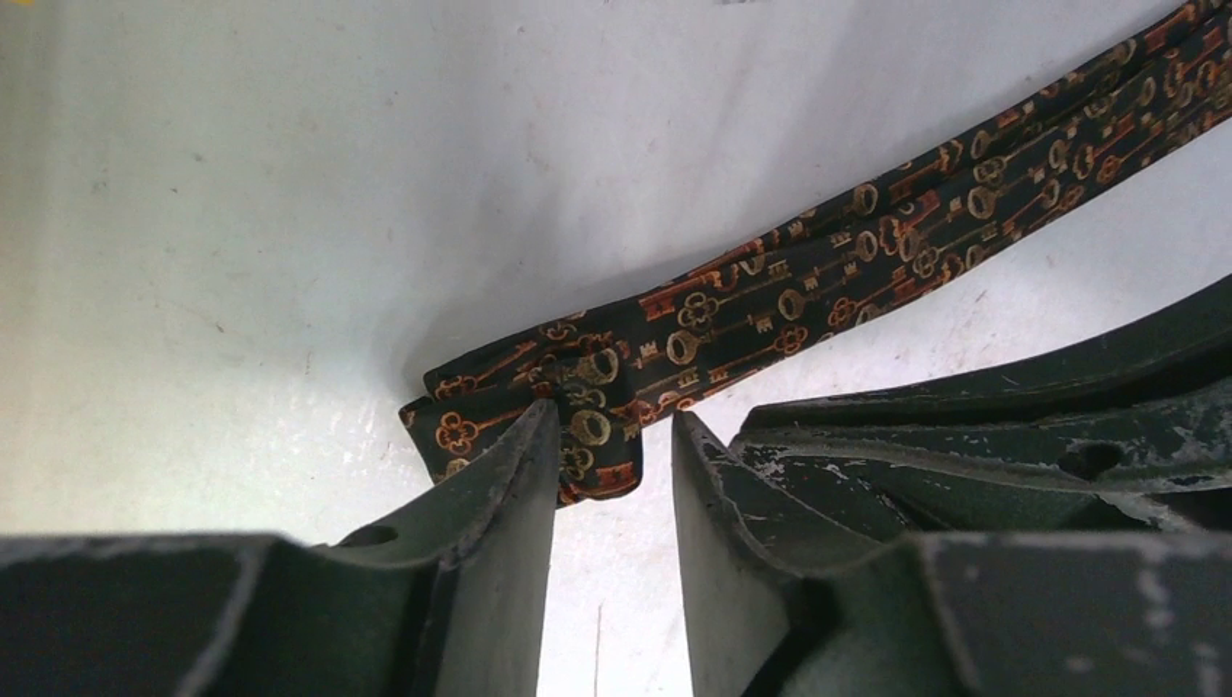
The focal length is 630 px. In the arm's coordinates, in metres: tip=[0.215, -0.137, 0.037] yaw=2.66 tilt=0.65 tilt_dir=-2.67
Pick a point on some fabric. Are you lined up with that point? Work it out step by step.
Fabric: at (639, 356)
Going straight down, the gripper lands at: (593, 405)
Gap right in the image ≈ 0.018 m
Gap up in the image ≈ 0.006 m
Image right, in the arm's axes = (cos(yaw), sin(yaw)) = (cos(2.66), sin(2.66)) = (-0.886, 0.463)
Image up, in the arm's axes = (-sin(yaw), cos(yaw)) = (-0.463, -0.886)
Move = gap right × image right + gap up × image up = 0.018 × (-0.886, 0.463) + 0.006 × (-0.463, -0.886) = (-0.019, 0.003) m
New position = tip + move = (0.215, -0.137) + (-0.019, 0.003) = (0.196, -0.134) m
Length of the move = √((-0.019)² + 0.003²) = 0.019 m
Lined up (within 0.02 m)? 0.019 < 0.02, so yes
